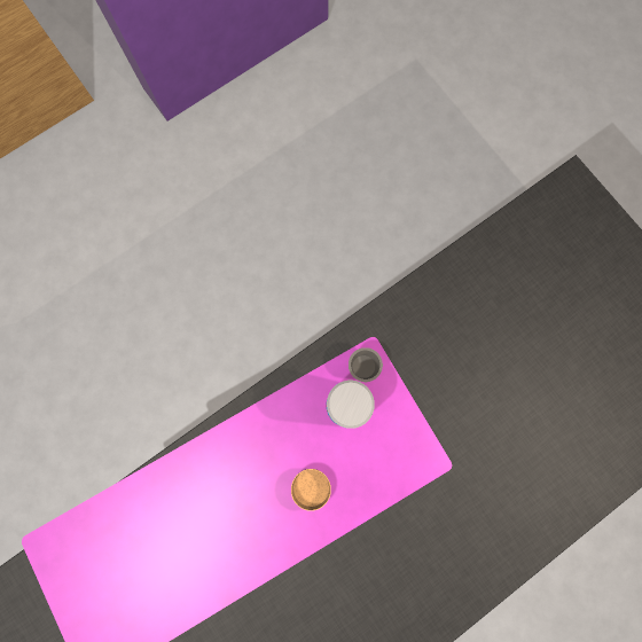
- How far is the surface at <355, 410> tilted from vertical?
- 90 degrees.
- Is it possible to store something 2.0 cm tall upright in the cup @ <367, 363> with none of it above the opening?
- Yep.
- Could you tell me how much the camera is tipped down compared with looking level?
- 79 degrees.
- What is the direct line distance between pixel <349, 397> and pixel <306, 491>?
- 19.9 cm.
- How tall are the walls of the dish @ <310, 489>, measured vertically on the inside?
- 2.2 cm.
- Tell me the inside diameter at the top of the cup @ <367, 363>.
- 4.9 cm.
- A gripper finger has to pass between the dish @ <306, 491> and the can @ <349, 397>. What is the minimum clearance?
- 8.1 cm.
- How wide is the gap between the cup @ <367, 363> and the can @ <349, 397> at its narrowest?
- 0.7 cm.
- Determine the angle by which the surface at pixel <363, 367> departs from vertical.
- 90 degrees.
